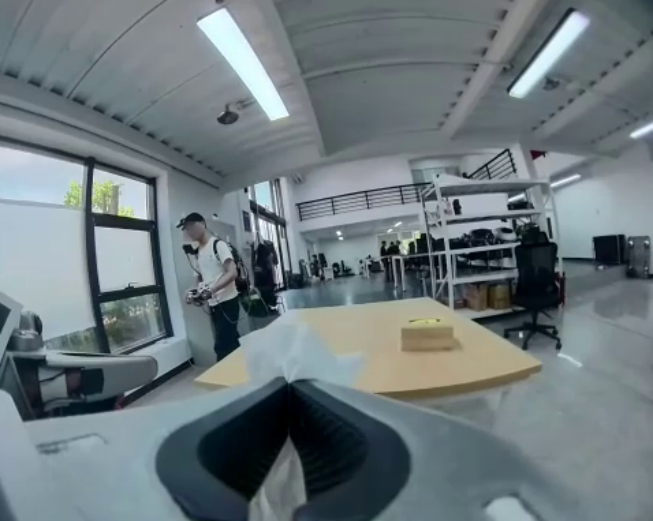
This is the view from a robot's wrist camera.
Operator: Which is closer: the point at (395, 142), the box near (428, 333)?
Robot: box near (428, 333)
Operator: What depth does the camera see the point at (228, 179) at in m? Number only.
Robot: 3.09
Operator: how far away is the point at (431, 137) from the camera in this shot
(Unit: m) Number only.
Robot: 2.79
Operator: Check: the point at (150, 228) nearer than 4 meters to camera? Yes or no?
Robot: yes
